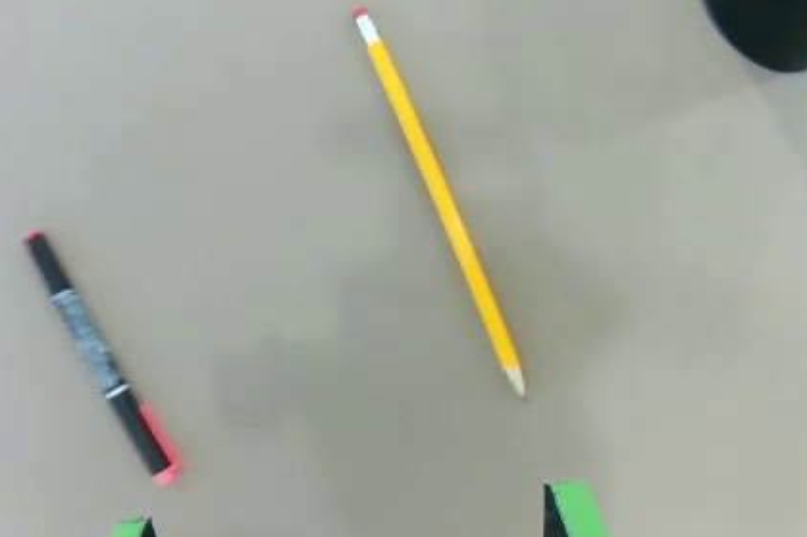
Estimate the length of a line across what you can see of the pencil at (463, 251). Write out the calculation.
Physical size: about 18.7 cm
Endpoints: (361, 7), (525, 396)
Size in the image = sqrt((525 - 361)^2 + (396 - 7)^2) = 422 px
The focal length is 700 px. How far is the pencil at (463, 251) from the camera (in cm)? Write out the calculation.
Depth = focal length * physical size / size in the image = 700 * 18.7 / 422 = 31.0 cm
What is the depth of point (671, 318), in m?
0.292
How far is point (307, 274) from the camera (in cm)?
30.9
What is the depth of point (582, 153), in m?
0.289
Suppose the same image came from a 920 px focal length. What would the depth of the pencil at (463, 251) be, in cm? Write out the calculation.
Depth = focal length * physical size / size in the image = 920 * 18.7 / 422 = 40.8 cm
